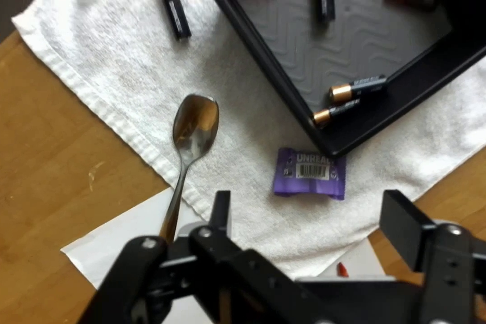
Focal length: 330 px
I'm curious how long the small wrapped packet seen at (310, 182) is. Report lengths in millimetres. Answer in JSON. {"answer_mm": 69}
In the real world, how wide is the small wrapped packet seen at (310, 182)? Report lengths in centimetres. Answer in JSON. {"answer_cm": 4.0}
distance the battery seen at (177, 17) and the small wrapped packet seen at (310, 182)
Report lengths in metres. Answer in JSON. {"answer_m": 0.185}
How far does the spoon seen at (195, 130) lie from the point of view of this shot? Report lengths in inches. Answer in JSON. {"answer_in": 11.4}
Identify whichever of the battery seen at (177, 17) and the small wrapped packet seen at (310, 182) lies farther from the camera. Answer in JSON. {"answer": "small wrapped packet"}
